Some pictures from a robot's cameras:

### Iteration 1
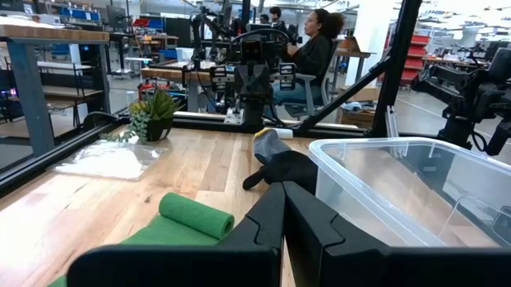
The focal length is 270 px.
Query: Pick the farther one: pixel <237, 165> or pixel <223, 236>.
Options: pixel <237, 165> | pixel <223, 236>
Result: pixel <237, 165>

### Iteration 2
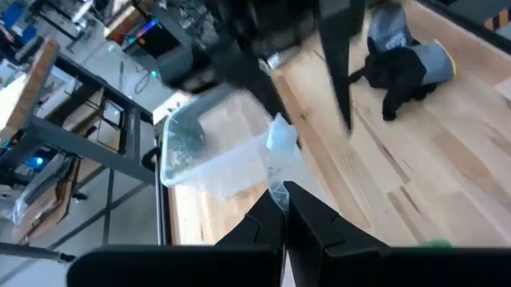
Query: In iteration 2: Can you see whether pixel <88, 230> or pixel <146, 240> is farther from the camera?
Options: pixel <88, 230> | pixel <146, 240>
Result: pixel <88, 230>

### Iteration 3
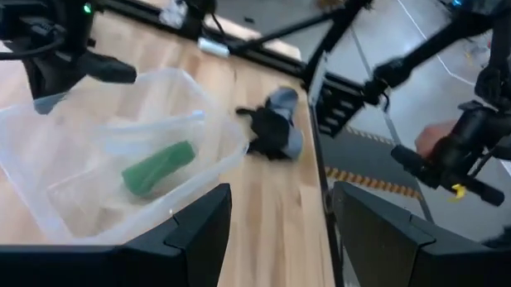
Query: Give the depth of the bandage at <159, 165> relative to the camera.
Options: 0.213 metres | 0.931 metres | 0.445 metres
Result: 0.445 metres
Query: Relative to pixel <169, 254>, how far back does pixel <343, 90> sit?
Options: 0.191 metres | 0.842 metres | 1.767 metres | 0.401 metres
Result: 0.842 metres
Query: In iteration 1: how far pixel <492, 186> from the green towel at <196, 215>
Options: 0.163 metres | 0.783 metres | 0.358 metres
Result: 0.358 metres
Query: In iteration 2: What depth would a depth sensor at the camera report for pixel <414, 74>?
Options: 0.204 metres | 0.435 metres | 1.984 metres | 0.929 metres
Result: 0.435 metres
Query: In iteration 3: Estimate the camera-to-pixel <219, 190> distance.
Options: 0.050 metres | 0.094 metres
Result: 0.094 metres
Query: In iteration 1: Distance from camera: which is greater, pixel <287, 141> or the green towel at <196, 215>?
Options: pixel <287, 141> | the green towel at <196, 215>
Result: pixel <287, 141>
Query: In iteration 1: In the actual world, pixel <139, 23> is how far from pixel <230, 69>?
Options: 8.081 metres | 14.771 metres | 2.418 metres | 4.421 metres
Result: 4.421 metres
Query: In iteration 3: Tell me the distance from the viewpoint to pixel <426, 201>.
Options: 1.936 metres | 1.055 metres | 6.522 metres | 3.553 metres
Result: 1.936 metres
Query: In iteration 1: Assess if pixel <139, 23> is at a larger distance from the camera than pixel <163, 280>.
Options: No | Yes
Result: Yes
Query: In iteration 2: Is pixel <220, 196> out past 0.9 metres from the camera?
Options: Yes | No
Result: No
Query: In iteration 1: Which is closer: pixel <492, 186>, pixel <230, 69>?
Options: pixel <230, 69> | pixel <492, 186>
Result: pixel <492, 186>
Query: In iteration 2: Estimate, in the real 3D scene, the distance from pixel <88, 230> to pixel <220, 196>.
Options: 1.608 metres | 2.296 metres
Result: 2.296 metres
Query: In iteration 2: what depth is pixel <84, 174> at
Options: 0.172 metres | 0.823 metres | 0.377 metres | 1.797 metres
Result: 1.797 metres
